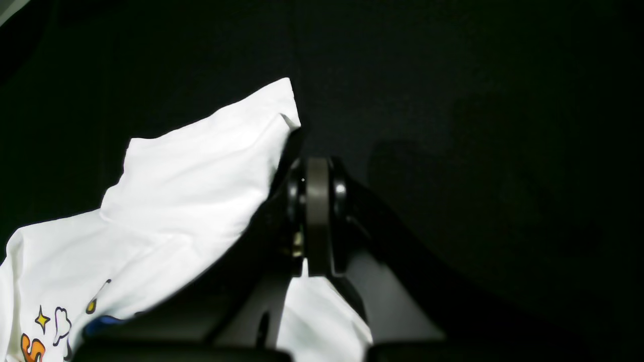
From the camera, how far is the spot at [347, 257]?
Roughly 86 mm.
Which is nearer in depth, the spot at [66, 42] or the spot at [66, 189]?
The spot at [66, 189].
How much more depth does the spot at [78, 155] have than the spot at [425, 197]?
Roughly 101 mm.
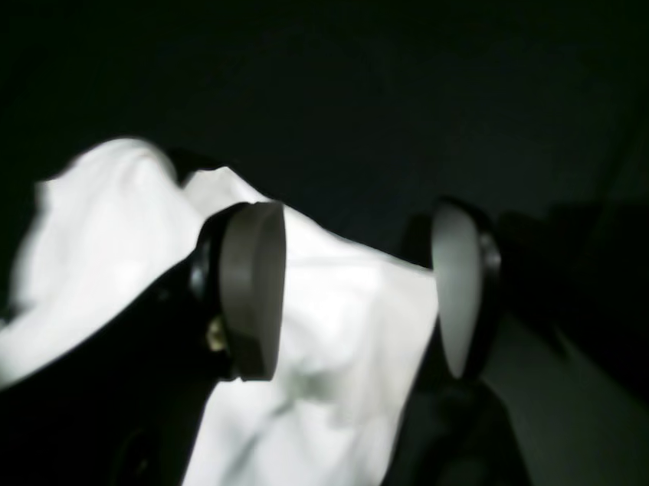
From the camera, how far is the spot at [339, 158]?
Roughly 249 mm.
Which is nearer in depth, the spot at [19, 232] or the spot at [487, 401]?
The spot at [487, 401].
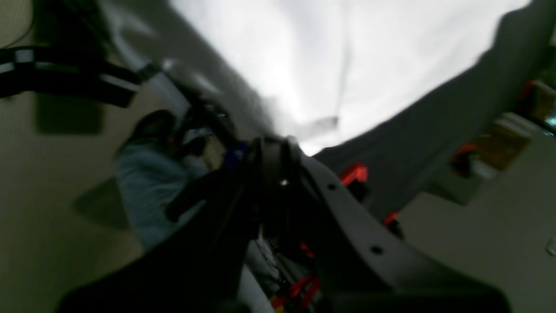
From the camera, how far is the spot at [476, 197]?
Roughly 1594 mm.
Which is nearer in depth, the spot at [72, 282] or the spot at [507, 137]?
The spot at [72, 282].
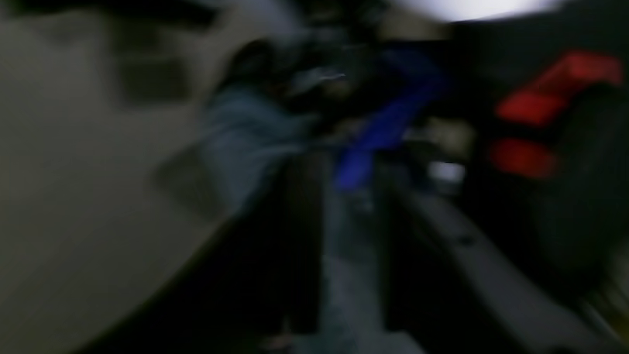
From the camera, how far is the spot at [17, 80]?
Roughly 932 mm.
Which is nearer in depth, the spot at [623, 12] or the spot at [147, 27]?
The spot at [623, 12].
